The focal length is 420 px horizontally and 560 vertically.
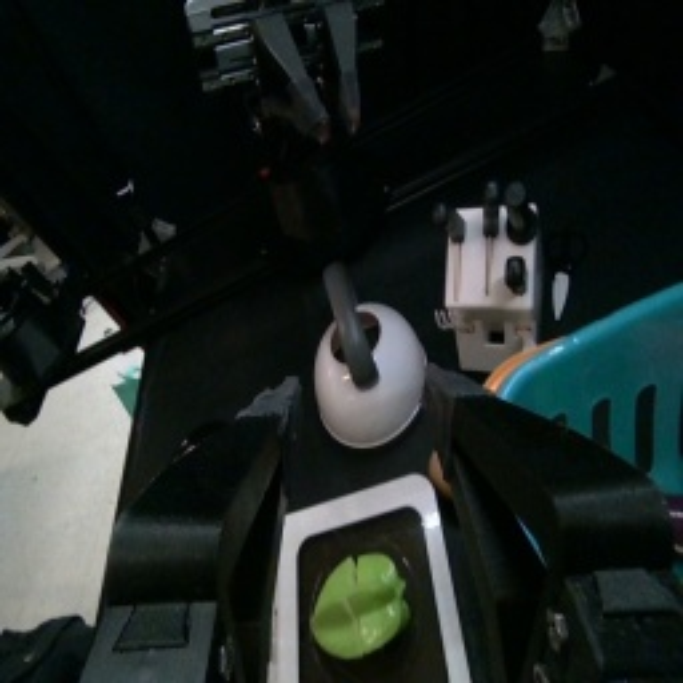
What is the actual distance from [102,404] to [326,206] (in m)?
0.410

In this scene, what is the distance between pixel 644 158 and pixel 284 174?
0.455 m

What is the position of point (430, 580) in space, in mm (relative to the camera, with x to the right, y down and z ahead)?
(71, 147, 339)

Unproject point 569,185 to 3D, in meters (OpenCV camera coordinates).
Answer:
(0.289, -0.148, 0.532)

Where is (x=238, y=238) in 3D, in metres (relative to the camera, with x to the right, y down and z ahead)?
(-0.185, -0.133, 0.739)

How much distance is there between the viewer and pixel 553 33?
703 millimetres

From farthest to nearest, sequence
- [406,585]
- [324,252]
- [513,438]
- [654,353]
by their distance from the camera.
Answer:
[324,252] > [406,585] > [654,353] > [513,438]

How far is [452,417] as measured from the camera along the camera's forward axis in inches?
4.69

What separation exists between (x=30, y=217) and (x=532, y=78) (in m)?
0.839

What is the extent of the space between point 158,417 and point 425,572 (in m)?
0.396

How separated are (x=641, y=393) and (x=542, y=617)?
0.289 metres

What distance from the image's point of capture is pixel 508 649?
9.8 centimetres

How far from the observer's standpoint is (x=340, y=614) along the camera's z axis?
0.317 meters

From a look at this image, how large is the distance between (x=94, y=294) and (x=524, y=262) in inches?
29.13

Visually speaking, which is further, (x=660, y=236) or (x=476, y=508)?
(x=660, y=236)

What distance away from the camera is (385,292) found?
543 millimetres

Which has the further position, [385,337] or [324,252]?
[324,252]

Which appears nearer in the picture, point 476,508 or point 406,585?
point 476,508

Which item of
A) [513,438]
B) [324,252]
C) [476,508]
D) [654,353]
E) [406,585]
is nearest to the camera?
[513,438]

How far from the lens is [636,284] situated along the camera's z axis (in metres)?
0.424

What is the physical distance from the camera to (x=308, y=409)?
486mm

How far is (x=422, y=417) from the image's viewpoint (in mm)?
430

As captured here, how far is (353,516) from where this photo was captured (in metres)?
0.382
